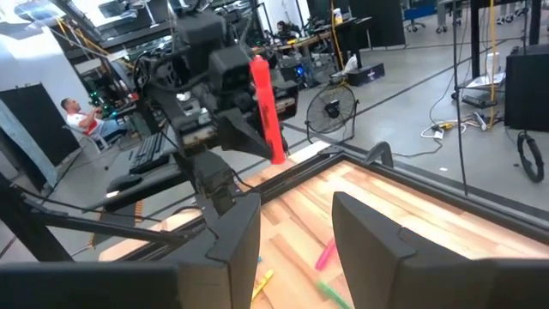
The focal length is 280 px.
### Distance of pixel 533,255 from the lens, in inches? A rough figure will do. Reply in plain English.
Pixel 533,255 lies at roughly 16 in from the camera.

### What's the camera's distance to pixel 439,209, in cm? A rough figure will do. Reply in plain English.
Looking through the camera, pixel 439,209 is about 54 cm away.

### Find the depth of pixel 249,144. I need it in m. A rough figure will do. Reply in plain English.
The depth of pixel 249,144 is 0.34 m.

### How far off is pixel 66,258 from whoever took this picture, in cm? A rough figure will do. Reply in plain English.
The distance from the camera to pixel 66,258 is 58 cm.

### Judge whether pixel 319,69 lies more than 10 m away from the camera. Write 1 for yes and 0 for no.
0

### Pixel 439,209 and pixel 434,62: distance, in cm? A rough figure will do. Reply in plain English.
Pixel 434,62 lies at a distance from pixel 439,209 of about 466 cm.

